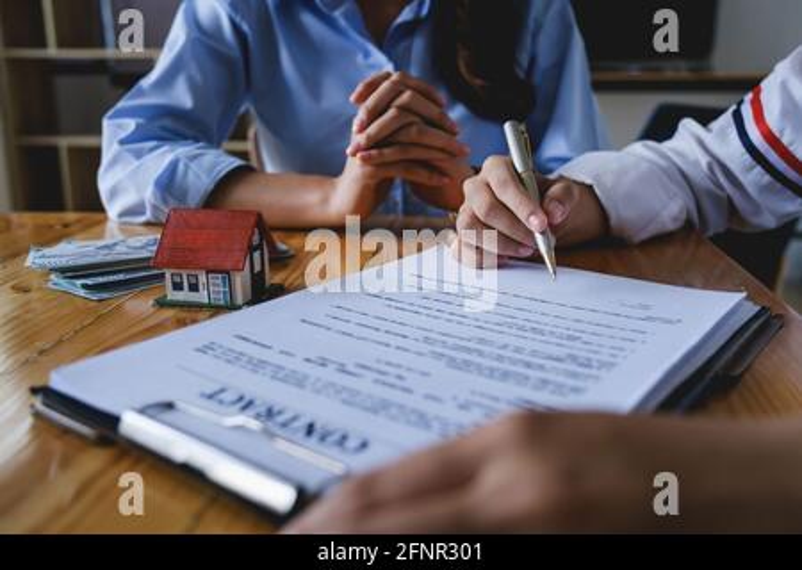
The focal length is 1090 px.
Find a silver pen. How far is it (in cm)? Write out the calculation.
Position in the image: (530, 184)
Opposite edges: (512, 122), (555, 278)
Apparent span = √((555 - 512)² + (278 - 122)²) = 162 px
Physical span ≈ 10.5 cm
Distance = focal length · physical span / apparent span = 1090 · 10.5 / 162 = 70.6 cm
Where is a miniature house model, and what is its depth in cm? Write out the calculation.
Position in the image: (214, 257)
Opposite edges: (157, 252), (268, 264)
Apparent span = √((268 - 157)² + (264 - 252)²) = 112 px
Physical span ≈ 6.4 cm
Distance = focal length · physical span / apparent span = 1090 · 6.4 / 112 = 62.3 cm
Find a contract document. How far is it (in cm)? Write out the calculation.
Position in the image: (410, 360)
Opposite edges: (52, 387), (752, 312)
Apparent span = √((752 - 52)² + (387 - 312)²) = 704 px
Physical span ≈ 33.9 cm
Distance = focal length · physical span / apparent span = 1090 · 33.9 / 704 = 52.5 cm
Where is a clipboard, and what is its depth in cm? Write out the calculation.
Position in the image: (278, 485)
Opposite edges: (43, 415), (770, 341)
Apparent span = √((770 - 43)² + (415 - 341)²) = 731 px
Physical span ≈ 31.6 cm
Distance = focal length · physical span / apparent span = 1090 · 31.6 / 731 = 47.1 cm
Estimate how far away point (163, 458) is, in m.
0.464
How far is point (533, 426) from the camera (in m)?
0.411
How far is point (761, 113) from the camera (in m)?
0.793
